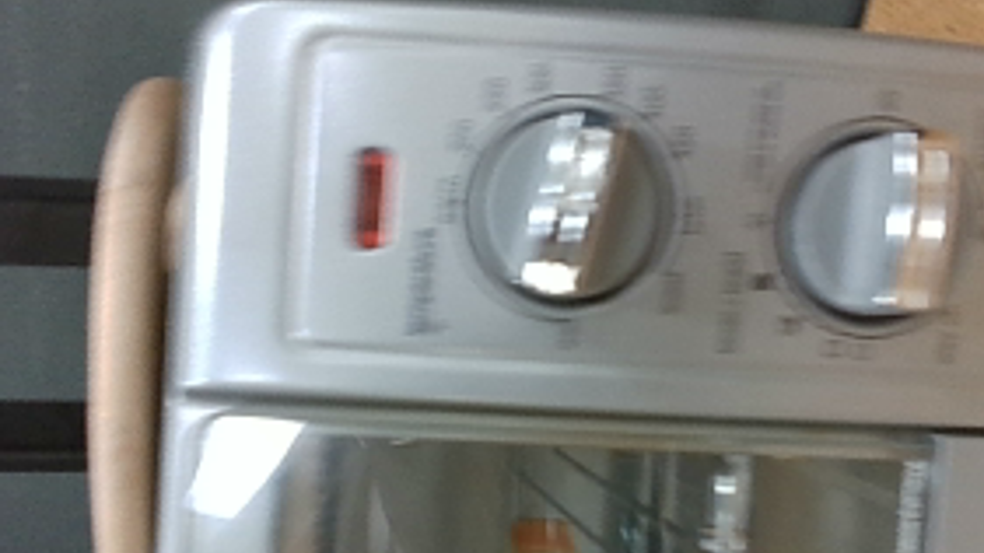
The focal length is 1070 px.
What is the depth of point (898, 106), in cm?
21.3
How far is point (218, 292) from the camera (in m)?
0.209
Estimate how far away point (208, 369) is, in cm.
21.1
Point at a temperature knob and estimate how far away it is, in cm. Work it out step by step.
Location: (870, 215)
Endpoints: (782, 213), (952, 234)
Apparent size = √((952 − 782)² + (234 − 213)²) = 171 px
Real size ≈ 3.2 cm
Distance = focal length × real size / apparent size = 1070 × 3.2 / 171 = 20.0 cm
